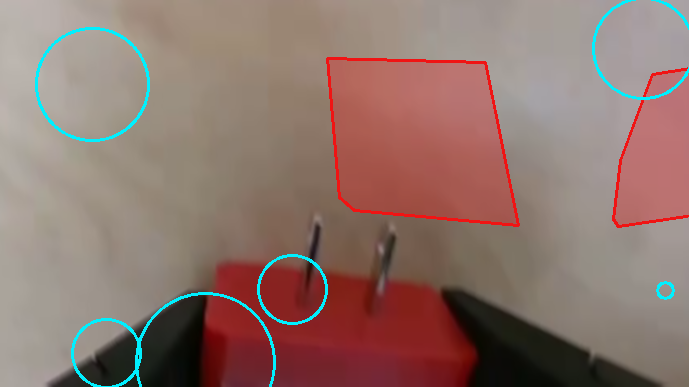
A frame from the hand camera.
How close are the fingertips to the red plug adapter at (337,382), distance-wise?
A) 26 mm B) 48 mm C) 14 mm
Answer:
A)
